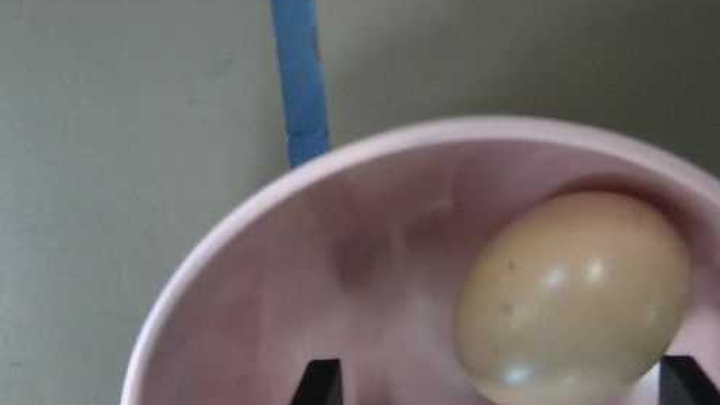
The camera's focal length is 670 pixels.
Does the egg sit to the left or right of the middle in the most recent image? Right.
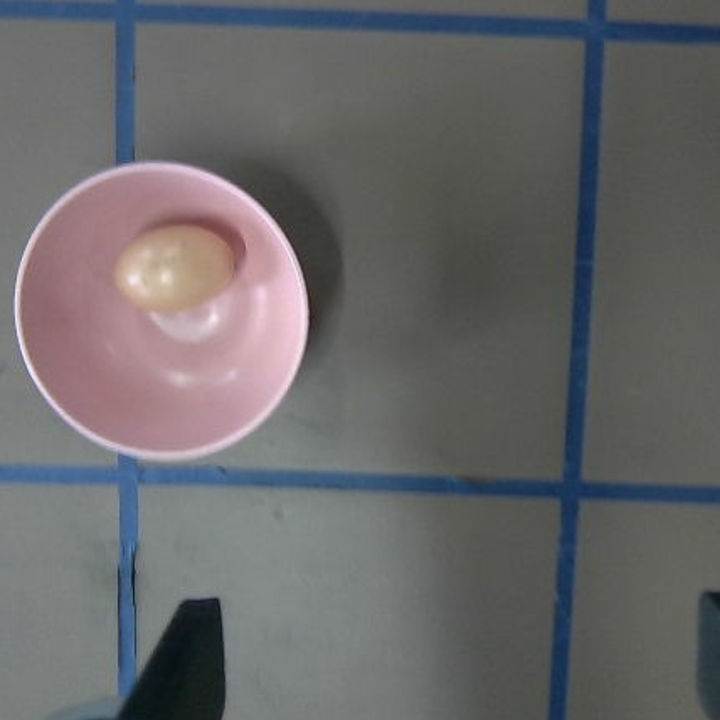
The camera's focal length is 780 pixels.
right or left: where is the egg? Left.
